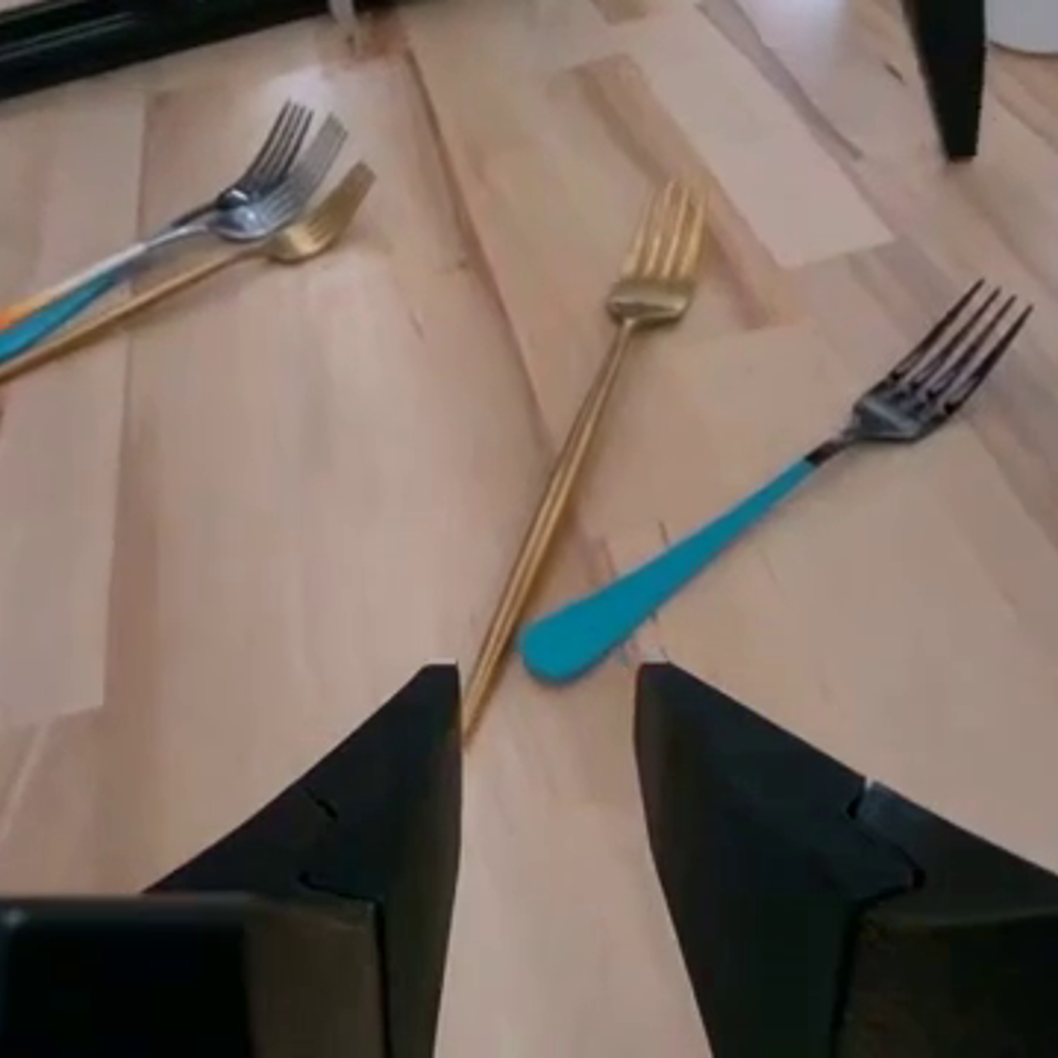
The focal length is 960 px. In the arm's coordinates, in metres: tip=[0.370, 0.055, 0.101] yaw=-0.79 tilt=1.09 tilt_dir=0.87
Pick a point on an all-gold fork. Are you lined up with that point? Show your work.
All-gold fork: at (586, 436)
Going straight down, the gripper lands at: (621, 983)
Offset right in the picture ≈ 0.005 m (measured in the arm's xy plane; from this camera angle, the point appears left of the landing spot)
Offset up in the picture ≈ 0.150 m
Picture right, in the arm's axes = (cos(yaw), sin(yaw)) = (cos(-0.79), sin(-0.79)) = (0.704, -0.710)
Picture up, in the arm's axes = (-sin(yaw), cos(yaw)) = (0.710, 0.704)
Move = offset right * picture right + offset up * picture up = 0.005 * (0.704, -0.710) + 0.150 * (0.710, 0.704) = (0.110, 0.102) m
Goal = tip + move = (0.370, 0.055) + (0.110, 0.102) = (0.480, 0.157) m
Distance to move = sqrt(0.110^2 + 0.102^2) = 0.150 m
Lined up (within 0.02 m)? 0.150 >= 0.02, so no
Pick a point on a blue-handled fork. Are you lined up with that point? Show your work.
Blue-handled fork: at (759, 506)
Going straight down, the gripper lands at: (621, 983)
Offset right in the picture ≈ 0.049 m
Offset up in the picture ≈ 0.118 m
Picture right, in the arm's axes = (cos(yaw), sin(yaw)) = (cos(-0.79), sin(-0.79)) = (0.704, -0.710)
Picture up, in the arm's axes = (-sin(yaw), cos(yaw)) = (0.710, 0.704)
Move = offset right * picture right + offset up * picture up = 0.049 * (0.704, -0.710) + 0.118 * (0.710, 0.704) = (0.118, 0.048) m
Goal = tip + move = (0.370, 0.055) + (0.118, 0.048) = (0.488, 0.103) m
Distance to move = sqrt(0.118^2 + 0.048^2) = 0.127 m
Lined up (within 0.02 m)? 0.127 >= 0.02, so no
